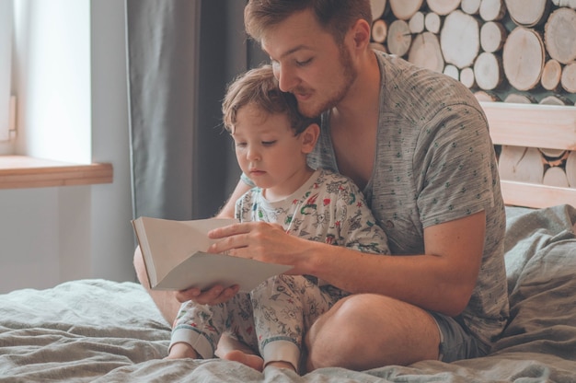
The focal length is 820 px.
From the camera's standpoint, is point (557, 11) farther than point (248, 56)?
No

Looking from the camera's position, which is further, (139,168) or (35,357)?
(139,168)

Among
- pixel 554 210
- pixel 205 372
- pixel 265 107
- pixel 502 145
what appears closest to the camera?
pixel 205 372

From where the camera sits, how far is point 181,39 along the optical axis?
2.72 m

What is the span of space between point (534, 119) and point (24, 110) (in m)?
1.83

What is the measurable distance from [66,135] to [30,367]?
1.56 meters

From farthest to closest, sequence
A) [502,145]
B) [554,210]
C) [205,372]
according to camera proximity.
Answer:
[502,145], [554,210], [205,372]

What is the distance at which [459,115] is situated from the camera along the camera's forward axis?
5.48 feet

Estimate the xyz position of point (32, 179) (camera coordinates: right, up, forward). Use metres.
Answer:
(-0.85, 0.04, 2.74)

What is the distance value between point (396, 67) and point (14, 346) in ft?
3.27

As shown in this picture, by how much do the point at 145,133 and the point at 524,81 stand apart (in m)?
1.25

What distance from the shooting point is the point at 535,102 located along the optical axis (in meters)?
2.57

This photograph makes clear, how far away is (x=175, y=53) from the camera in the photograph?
2.73m

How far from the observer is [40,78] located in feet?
9.79

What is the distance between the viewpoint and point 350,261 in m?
1.61

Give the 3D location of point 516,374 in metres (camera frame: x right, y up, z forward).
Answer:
(0.41, -0.33, 1.46)

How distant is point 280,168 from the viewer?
1814mm

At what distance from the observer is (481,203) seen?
5.35 feet

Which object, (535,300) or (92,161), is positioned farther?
(92,161)

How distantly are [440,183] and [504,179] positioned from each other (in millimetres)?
1116

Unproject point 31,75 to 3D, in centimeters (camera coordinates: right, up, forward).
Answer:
(-95, 43, 303)

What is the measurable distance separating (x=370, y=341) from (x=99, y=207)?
1.63 metres

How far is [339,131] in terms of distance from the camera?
1901 mm
